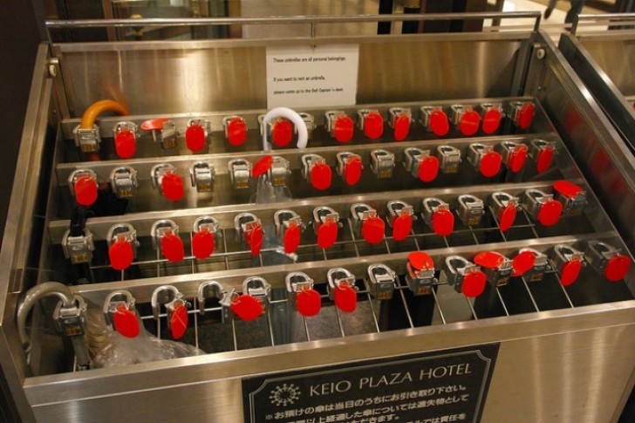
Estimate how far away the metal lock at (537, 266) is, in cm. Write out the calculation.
Endpoints: (531, 248), (531, 282)
True size ~ 7.2 cm
Apparent size = 282 - 248 = 34 px
Focal length ~ 580 px
Distance = focal length * true size / apparent size = 580 * 7.2 / 34 = 122.8 cm
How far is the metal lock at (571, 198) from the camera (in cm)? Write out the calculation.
Endpoints: (569, 180), (569, 216)
True size ~ 8.3 cm
Apparent size = 216 - 180 = 36 px
Distance = focal length * true size / apparent size = 580 * 8.3 / 36 = 133.7 cm
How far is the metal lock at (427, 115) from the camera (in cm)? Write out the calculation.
Endpoints: (419, 112), (443, 112)
True size ~ 6.0 cm
Apparent size = 443 - 419 = 24 px
Distance = focal length * true size / apparent size = 580 * 6.0 / 24 = 145.0 cm
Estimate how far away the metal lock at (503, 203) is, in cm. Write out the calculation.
Endpoints: (490, 204), (519, 204)
True size ~ 6.7 cm
Apparent size = 519 - 490 = 29 px
Distance = focal length * true size / apparent size = 580 * 6.7 / 29 = 134.0 cm
